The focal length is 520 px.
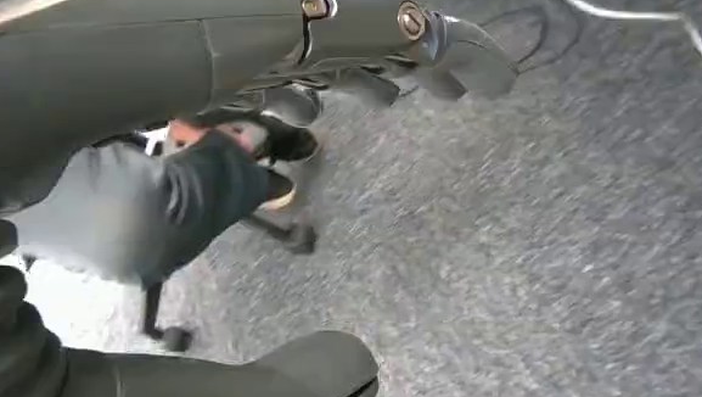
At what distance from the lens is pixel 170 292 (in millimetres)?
1109

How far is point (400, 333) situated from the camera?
74.0 centimetres

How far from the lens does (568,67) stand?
2.547ft

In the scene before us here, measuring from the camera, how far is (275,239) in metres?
0.939

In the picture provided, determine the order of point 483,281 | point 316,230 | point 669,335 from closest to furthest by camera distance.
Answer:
point 669,335 → point 483,281 → point 316,230

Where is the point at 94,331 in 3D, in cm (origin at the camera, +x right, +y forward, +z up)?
(-57.8, 119.6, -30.1)

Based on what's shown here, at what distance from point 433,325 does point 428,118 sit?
365 mm

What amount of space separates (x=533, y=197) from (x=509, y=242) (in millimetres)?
73

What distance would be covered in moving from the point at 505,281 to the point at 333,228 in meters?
0.335

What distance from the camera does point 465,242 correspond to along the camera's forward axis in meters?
0.745

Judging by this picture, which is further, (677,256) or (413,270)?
(413,270)

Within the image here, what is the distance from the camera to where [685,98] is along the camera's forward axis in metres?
0.648

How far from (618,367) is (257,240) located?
2.220ft

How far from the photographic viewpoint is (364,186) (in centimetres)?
91.8

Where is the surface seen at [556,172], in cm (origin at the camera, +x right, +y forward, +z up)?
(28.6, 71.1, 3.6)

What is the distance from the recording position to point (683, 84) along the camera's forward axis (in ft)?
2.159

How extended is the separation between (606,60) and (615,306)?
1.211ft

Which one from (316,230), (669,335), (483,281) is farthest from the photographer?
(316,230)

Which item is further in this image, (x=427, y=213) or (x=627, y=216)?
(x=427, y=213)

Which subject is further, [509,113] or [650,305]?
[509,113]

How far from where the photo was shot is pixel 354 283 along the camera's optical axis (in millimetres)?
831

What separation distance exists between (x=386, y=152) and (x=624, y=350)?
50.5 centimetres

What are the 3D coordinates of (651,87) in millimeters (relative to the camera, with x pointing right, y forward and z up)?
(407, 683, 151)
